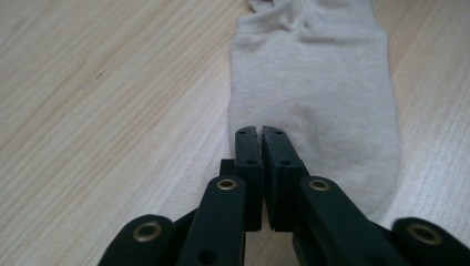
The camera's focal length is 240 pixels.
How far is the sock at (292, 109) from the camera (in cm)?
11.9
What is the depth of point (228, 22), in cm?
16.2
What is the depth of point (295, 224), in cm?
7.7
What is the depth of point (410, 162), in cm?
10.7
